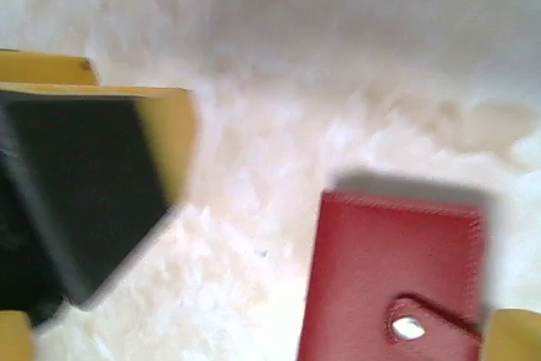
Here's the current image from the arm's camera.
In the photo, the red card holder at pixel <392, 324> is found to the right of the gripper.
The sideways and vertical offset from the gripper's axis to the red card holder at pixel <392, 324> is 5.9 centimeters right and 8.8 centimeters down.
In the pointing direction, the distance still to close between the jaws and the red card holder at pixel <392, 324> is 8.9 centimeters.
